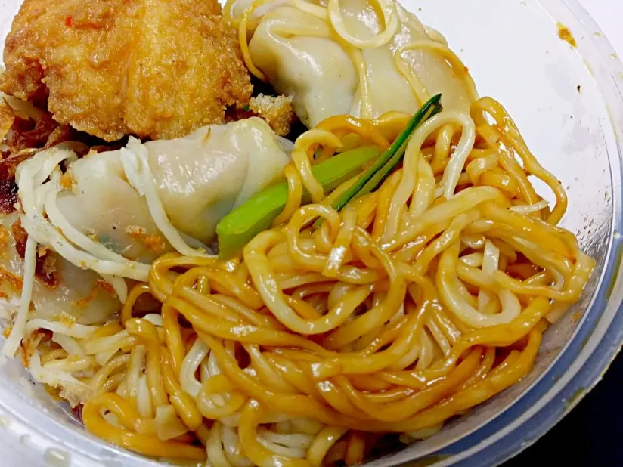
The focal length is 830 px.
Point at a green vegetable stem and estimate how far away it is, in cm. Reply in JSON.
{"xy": [326, 177], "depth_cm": 15.9}
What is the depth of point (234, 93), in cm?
17.2
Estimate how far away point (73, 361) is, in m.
0.157
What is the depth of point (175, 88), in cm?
16.4
